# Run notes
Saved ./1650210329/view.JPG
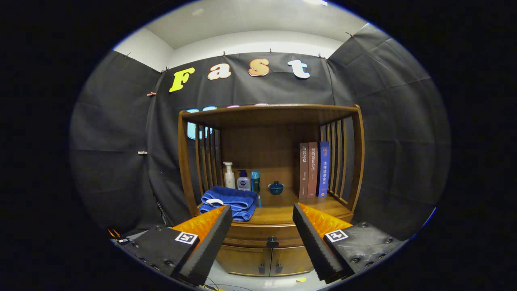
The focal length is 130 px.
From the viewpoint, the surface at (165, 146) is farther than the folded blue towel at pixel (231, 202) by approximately 58.1 cm.
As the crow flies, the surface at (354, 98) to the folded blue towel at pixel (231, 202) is 128.5 cm.
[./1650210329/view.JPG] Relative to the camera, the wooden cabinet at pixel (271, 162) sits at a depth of 67.6 cm.
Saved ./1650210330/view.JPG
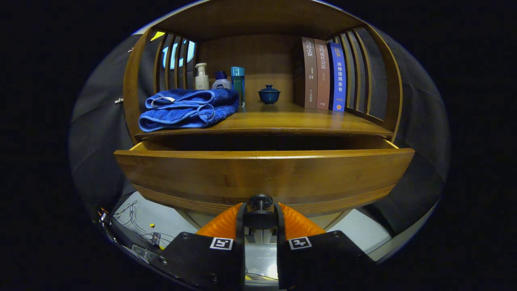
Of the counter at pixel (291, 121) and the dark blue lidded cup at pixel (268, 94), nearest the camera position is the counter.
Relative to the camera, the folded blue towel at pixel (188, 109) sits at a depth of 17.5 cm.
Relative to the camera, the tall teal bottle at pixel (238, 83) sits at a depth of 31.8 cm.
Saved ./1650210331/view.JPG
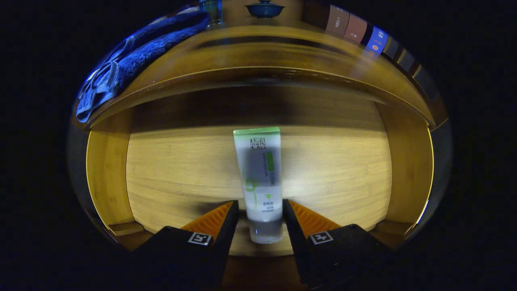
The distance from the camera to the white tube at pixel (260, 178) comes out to 11.8 cm.
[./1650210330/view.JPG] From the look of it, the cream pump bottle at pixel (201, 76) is 30.9 cm from the camera.
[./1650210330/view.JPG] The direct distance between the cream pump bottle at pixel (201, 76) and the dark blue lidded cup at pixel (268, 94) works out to 21.9 cm.
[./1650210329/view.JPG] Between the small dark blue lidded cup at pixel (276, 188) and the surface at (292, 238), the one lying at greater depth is the small dark blue lidded cup at pixel (276, 188).
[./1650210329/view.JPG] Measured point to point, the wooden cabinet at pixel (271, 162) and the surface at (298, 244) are 46.8 cm apart.
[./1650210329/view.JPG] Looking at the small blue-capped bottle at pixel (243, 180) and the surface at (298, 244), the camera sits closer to the surface at (298, 244).
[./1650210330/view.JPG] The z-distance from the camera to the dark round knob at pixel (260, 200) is 12.7 cm.
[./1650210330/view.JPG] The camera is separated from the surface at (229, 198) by 13.7 cm.
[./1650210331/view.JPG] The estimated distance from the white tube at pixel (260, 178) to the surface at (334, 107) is 15.7 cm.
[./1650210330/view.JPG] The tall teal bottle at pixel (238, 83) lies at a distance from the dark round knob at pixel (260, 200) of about 34.1 cm.
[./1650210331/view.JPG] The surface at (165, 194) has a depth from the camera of 14.1 cm.
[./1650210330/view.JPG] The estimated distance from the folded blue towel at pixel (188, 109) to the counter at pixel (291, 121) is 16.6 cm.
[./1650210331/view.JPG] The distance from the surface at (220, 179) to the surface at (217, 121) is 8.2 cm.
